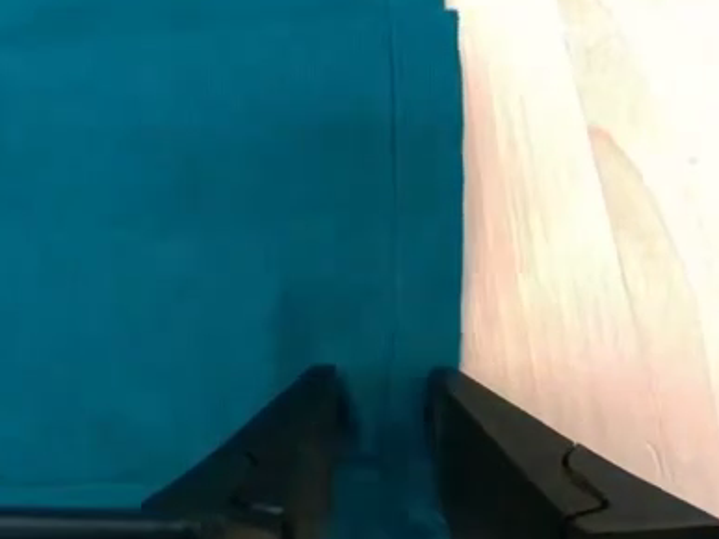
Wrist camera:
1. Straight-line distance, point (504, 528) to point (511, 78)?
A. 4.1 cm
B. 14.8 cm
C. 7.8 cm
C.
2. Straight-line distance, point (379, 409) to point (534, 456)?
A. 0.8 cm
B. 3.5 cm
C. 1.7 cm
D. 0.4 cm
B.
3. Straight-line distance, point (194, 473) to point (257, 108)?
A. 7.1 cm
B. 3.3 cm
A.
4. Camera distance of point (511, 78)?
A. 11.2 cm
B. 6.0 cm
A.
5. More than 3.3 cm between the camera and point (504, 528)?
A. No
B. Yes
B.
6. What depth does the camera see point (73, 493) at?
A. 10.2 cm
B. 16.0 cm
A.
